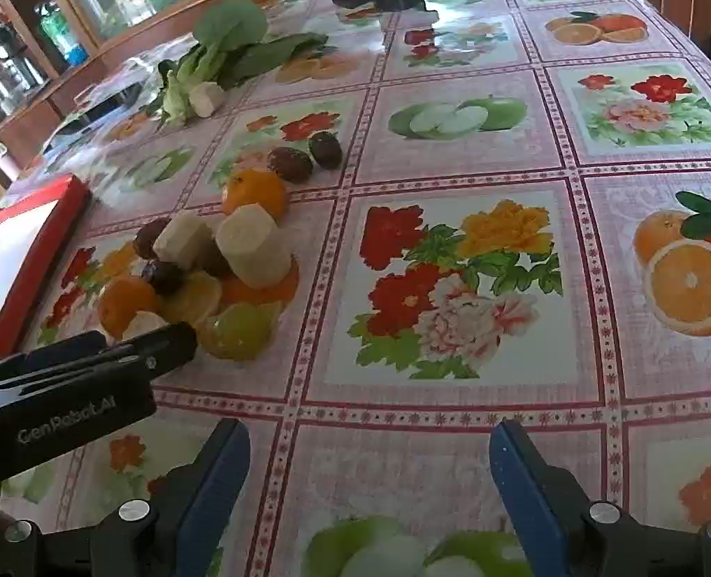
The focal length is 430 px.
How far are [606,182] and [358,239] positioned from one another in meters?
0.125

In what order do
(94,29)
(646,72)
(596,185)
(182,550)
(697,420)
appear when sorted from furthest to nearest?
(94,29) → (646,72) → (596,185) → (697,420) → (182,550)

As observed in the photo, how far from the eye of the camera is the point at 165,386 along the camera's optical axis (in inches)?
7.48

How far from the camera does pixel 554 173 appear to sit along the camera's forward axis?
193 mm

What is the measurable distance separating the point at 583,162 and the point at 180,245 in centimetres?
21.5

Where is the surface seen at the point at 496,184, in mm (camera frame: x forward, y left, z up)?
(201, -70, 52)

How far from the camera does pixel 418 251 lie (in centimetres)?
19.3

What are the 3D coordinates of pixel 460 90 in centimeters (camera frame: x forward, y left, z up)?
(26.2, -7.0, 13.4)

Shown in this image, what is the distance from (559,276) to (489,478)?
0.277 feet

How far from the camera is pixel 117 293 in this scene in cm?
19.4

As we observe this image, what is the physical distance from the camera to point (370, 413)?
15.4cm

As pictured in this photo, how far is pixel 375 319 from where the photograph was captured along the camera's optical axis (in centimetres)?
17.8

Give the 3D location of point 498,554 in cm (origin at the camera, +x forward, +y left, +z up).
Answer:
(11.1, -4.5, -8.4)

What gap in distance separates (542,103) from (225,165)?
0.704 ft

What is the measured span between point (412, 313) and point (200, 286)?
0.388ft

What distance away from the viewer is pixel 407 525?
126 mm

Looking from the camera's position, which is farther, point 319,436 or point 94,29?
point 94,29

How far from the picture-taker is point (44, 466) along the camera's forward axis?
0.182 metres

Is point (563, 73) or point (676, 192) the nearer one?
point (676, 192)

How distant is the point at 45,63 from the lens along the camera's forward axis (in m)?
1.170

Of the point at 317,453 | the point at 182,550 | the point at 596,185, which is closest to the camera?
the point at 182,550

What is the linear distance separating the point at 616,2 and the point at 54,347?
20.07 inches
